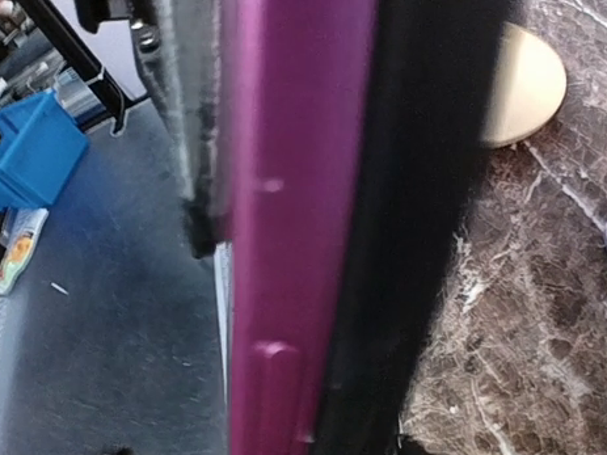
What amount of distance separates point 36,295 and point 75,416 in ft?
0.641

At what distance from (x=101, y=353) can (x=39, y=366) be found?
9.9 cm

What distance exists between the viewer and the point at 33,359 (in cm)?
43.7

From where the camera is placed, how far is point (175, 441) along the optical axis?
331 millimetres

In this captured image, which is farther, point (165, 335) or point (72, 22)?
point (72, 22)

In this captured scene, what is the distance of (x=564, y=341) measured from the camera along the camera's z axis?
279 mm

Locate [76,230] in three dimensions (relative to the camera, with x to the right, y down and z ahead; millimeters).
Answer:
(-297, 2, 539)

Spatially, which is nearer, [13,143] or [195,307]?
[195,307]

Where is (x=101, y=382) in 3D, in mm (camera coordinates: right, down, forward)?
(-194, 151, 388)

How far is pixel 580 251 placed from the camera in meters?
0.310

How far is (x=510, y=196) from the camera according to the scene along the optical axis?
1.178 feet

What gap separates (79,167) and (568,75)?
0.668 meters

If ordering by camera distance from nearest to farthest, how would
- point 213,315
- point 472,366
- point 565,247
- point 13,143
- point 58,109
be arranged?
point 472,366 → point 565,247 → point 213,315 → point 13,143 → point 58,109

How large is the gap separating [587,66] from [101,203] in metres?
0.612

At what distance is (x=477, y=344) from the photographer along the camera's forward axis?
30.2cm

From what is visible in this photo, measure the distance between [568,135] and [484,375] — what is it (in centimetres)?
23.9

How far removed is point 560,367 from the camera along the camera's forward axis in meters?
0.270

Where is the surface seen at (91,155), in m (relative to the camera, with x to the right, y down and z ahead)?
(-0.324, -0.113, 0.631)

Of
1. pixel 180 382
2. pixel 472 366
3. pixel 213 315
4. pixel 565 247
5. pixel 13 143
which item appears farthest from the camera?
pixel 13 143

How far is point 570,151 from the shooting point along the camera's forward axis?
1.181 feet

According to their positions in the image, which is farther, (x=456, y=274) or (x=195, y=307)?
(x=195, y=307)

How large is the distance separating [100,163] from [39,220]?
0.407 feet

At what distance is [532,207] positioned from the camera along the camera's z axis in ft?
1.132
